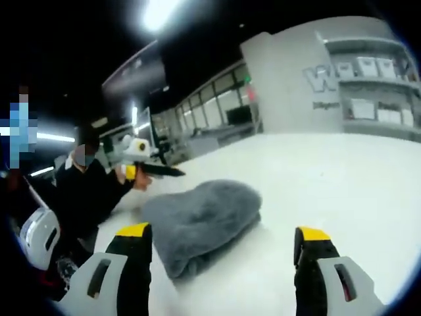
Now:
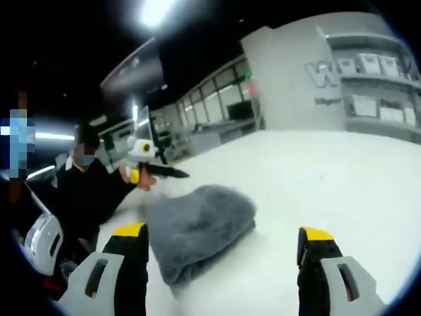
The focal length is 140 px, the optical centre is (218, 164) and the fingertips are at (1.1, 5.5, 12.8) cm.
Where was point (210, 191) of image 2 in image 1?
[213, 185]
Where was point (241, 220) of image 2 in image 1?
[246, 212]
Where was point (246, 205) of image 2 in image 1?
[251, 196]
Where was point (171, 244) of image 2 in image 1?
[174, 235]
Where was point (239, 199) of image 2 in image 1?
[244, 190]
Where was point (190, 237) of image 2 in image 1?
[193, 228]
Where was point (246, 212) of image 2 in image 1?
[251, 203]
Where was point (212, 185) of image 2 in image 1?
[215, 181]
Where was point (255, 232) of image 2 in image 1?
[260, 225]
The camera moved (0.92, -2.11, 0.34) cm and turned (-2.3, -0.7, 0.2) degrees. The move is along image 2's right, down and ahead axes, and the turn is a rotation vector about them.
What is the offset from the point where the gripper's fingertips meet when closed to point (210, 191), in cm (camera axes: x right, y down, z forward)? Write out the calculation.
Same point in image 1: (213, 185)
Lens distortion: small
Without the rotation = (213, 185) rotated by (2.3, 0.7, -0.2) degrees = (215, 179)
Parallax in y = 179 - 191 = -12 px
Pixels from centre = 179 - 164 = 15 px
Depth = (focal length * move down - pixels from centre * move ahead) / parallax = (140 * (-2.11) - 15 * 0.34) / (-12) = (-295.4 - 5.1) / (-12) = -300.5 / (-12) = 25.0 cm
Right of the camera ~ -1.5 cm
Down from the camera ~ 5.0 cm
Offset = (right, down, depth) - fingertips = (-1.5, 5.0, 25.0) - (1.1, 5.5, 12.8) = (-2.6, -0.5, 12.2) cm
Would closing now pinch that exact spot? no
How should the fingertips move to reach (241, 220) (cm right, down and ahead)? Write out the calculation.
Same point in image 1: (246, 212)
Lens distortion: too large to triangulate
Depth ~ 18.8 cm
Right of the camera ~ 3.3 cm
Down from the camera ~ 8.1 cm
Offset = (right, down, depth) - fingertips = (3.3, 8.1, 18.8) - (1.1, 5.5, 12.8) = (2.2, 2.6, 6.0) cm
Would closing now pinch that exact spot? no
